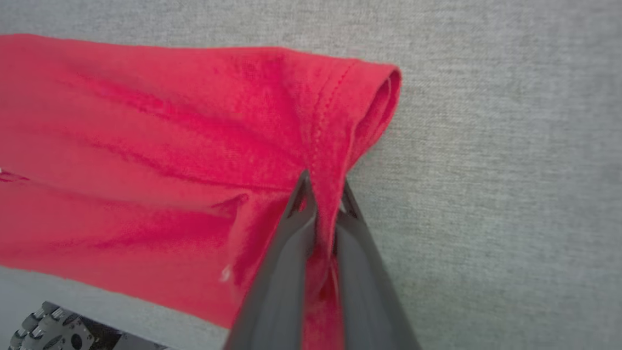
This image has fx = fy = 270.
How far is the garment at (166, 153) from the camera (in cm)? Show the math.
True size ≈ 12.5 cm
Edges: (145, 299), (182, 49)
Apparent size = sqrt((182 - 145)^2 + (299 - 49)^2) = 253 px
Distance from the camera = focal length * true size / apparent size = 270 * 12.5 / 253 = 13.3 cm
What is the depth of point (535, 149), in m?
0.099
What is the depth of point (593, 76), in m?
0.095
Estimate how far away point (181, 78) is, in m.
0.121
